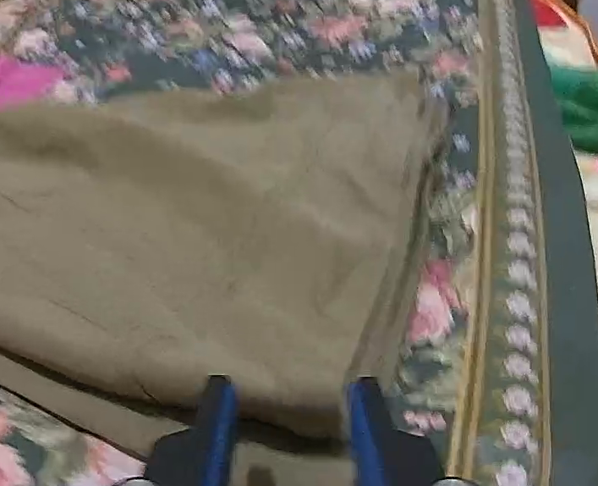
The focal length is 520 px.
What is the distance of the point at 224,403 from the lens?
10.6 centimetres

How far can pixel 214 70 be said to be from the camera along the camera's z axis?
0.419m

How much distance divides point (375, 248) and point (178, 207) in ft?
0.327

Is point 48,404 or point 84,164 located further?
point 84,164

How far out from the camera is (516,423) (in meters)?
0.176

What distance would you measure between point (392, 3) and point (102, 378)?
20.87 inches

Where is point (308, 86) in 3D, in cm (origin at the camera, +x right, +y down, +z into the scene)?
(0.7, -11.7, 38.1)

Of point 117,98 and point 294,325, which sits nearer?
point 294,325

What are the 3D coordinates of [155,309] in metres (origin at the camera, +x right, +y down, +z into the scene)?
(-0.056, 0.026, 0.197)

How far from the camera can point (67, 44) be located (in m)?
0.633

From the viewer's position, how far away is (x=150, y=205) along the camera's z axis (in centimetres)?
26.0

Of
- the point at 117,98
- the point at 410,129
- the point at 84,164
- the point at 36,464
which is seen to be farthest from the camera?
the point at 117,98

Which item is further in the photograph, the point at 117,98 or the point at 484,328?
the point at 117,98

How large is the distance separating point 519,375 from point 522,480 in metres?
0.051

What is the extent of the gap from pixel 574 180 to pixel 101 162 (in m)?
0.270

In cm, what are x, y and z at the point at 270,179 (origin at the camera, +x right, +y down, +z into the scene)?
(-1.6, -3.5, 28.4)

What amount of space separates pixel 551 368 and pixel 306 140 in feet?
0.661

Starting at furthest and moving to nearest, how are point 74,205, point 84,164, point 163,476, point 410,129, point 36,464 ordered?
point 410,129 → point 84,164 → point 74,205 → point 36,464 → point 163,476

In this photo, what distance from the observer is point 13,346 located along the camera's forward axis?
16.8 centimetres

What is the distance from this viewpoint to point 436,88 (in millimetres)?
406

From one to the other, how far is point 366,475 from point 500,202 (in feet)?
0.735

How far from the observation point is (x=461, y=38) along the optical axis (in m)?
0.473

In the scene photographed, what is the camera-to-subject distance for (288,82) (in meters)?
0.387
